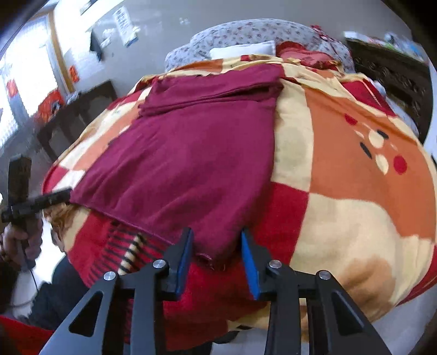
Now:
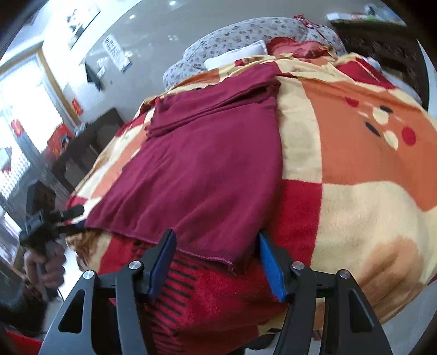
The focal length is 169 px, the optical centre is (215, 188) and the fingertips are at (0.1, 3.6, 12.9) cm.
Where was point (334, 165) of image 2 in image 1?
[323, 177]
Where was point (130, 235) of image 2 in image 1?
[109, 214]
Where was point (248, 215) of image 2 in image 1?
[233, 211]
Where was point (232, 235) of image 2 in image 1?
[215, 229]
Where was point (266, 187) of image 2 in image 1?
[254, 186]
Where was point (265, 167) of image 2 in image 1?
[255, 166]
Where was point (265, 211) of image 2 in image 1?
[251, 210]
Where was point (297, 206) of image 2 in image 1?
[282, 210]
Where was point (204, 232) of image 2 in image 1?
[186, 223]
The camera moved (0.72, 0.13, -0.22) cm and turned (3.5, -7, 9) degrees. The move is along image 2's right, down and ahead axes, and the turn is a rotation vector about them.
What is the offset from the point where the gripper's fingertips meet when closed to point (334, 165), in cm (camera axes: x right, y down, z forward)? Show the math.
In image 1: (323, 177)
Lens distortion: too large to triangulate
Depth by eye ~ 13.5 cm
Right of the camera ~ 11.8 cm
Down from the camera ~ -2.3 cm
Offset = (right, down, depth) - fingertips = (11.8, -2.3, 13.5) - (0.1, 3.6, 12.9) = (11.7, -5.9, 0.6) cm
Between the fingers? no
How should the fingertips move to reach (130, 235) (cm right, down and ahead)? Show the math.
In image 1: (109, 214)
Lens distortion: too large to triangulate
Depth by eye ~ 17.5 cm
Right of the camera ~ -10.1 cm
Down from the camera ~ 5.6 cm
Offset = (right, down, depth) - fingertips = (-10.1, 5.6, 17.5) - (0.1, 3.6, 12.9) = (-10.2, 2.0, 4.6) cm
Between the fingers? no
